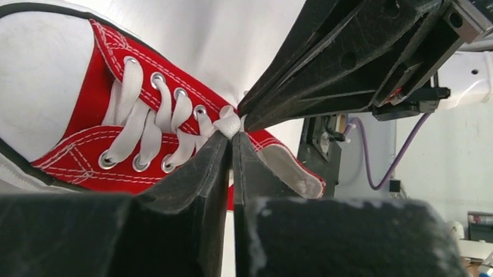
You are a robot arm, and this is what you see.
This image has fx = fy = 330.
How far do the arm's fingertips sit from the sneaker (cm)? Roughly is fine.
Measured at the fingertips, my distance to the sneaker is 7 cm.

